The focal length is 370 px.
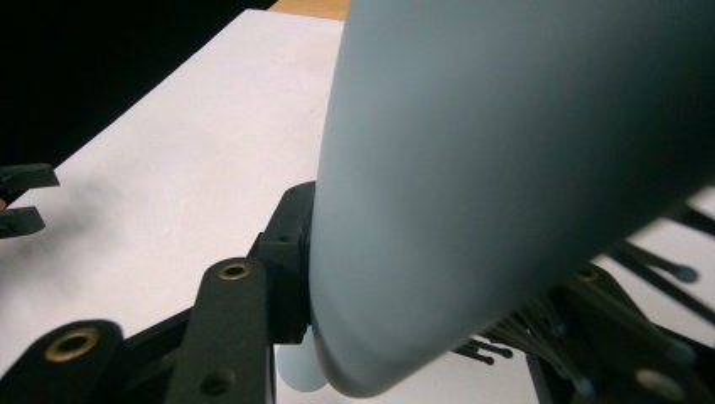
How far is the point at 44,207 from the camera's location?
41.1 cm

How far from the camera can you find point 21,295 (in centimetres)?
33.8

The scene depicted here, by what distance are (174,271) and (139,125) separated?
0.25 metres

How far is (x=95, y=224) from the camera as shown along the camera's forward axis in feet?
1.21

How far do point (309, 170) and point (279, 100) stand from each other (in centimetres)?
12.3

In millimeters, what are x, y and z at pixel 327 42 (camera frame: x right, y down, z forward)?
(-35, -195, 448)

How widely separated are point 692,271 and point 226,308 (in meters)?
0.25

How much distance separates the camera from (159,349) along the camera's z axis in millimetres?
65

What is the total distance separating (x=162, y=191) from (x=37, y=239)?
145 millimetres

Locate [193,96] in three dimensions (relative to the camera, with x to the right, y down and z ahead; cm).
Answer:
(-20.8, -13.3, 46.3)

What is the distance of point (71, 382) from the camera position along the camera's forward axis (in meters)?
0.05

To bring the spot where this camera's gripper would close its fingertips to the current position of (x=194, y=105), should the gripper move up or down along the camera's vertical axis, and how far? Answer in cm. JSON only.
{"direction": "up", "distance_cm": 12.5}

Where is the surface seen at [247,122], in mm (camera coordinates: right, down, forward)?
(-119, -87, 398)

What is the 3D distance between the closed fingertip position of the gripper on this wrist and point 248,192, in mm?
245

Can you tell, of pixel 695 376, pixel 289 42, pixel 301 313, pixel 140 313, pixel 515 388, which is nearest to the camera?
pixel 695 376

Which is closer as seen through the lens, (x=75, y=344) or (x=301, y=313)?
(x=75, y=344)

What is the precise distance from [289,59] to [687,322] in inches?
17.12

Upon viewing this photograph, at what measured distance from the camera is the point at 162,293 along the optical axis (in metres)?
0.29

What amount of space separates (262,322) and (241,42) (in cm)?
53.4

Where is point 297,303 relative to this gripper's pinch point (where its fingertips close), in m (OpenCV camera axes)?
(-0.022, 0.016, -0.033)

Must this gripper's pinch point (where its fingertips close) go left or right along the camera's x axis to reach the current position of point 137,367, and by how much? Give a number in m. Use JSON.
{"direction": "left", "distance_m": 0.047}

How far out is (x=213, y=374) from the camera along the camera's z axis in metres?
0.05

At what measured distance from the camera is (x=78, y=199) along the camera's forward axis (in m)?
0.40

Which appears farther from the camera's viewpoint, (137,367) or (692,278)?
(692,278)

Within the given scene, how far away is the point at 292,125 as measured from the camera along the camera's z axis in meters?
0.37

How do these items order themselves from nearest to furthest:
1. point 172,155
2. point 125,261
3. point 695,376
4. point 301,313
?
point 695,376, point 301,313, point 125,261, point 172,155
